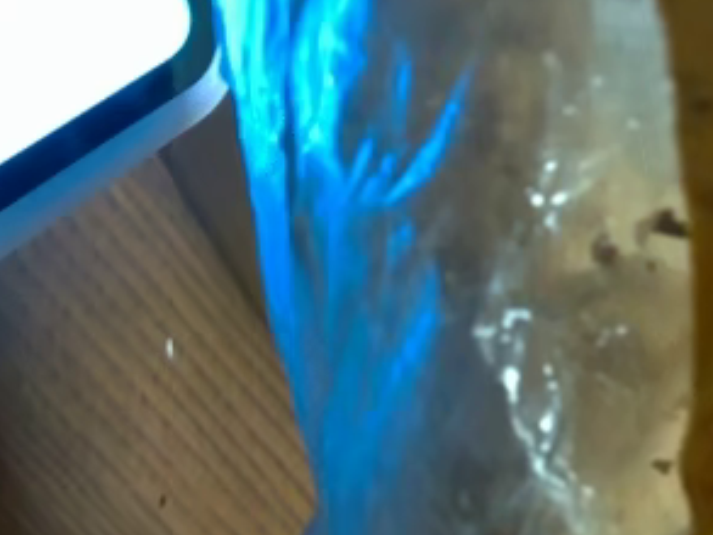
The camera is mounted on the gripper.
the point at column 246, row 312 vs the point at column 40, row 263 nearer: point at column 40, row 263
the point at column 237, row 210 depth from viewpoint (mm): 288
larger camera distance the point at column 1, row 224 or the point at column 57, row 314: point at column 57, row 314
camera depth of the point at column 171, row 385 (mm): 259
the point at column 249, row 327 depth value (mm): 288
